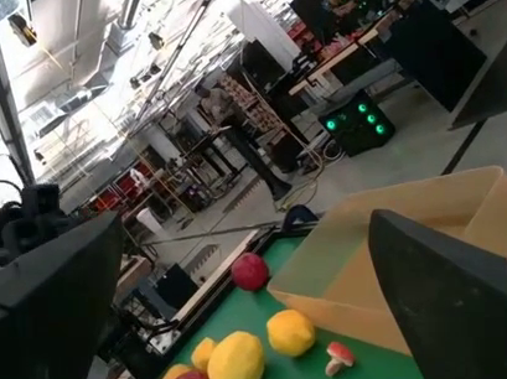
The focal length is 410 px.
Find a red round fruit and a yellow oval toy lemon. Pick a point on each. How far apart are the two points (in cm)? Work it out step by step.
Red round fruit: at (249, 268), depth ~ 72.4 cm
Yellow oval toy lemon: at (290, 328), depth ~ 47.5 cm
Difference in the image plane ~ 2.3 cm
Depth difference = 72.4 - 47.5 = 24.9 cm
Straight-line distance = sqrt(difference in the image plane**2 + depth difference**2) = sqrt(2.3**2 + 24.9**2) = 25.0 cm
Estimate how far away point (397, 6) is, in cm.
320.2
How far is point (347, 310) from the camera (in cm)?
38.5
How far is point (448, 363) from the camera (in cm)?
7.6
